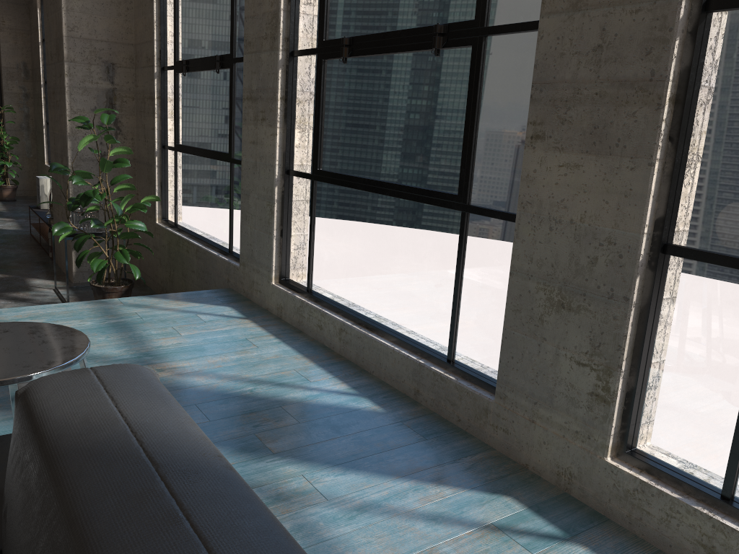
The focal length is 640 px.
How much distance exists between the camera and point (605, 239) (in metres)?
1.83

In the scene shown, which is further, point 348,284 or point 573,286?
point 348,284

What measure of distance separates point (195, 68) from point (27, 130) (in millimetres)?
7726

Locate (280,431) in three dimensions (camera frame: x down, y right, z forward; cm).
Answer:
(55, -32, 229)

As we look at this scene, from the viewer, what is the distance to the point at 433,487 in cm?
200

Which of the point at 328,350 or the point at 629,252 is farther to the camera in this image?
the point at 328,350

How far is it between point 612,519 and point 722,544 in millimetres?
323

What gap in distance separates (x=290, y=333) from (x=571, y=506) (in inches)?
70.8

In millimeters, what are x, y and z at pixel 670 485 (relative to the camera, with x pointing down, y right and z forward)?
(579, 833, 1773)

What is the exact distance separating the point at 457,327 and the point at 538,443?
564 mm

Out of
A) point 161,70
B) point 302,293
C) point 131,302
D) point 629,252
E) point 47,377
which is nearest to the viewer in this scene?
point 47,377

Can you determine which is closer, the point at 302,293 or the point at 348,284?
the point at 348,284

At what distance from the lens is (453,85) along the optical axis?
7.90 feet

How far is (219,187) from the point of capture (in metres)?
4.42

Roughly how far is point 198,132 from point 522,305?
3.29 meters

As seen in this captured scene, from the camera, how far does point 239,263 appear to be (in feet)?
13.6

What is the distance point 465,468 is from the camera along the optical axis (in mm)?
2124

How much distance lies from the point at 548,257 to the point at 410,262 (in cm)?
80

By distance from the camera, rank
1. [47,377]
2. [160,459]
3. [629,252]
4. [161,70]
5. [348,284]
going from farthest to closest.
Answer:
[161,70], [348,284], [629,252], [47,377], [160,459]

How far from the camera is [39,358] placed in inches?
61.6

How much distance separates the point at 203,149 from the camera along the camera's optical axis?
15.0ft

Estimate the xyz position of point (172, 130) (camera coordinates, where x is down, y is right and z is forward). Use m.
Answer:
(-1.17, -1.58, 5.13)

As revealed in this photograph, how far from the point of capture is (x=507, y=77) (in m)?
2.18
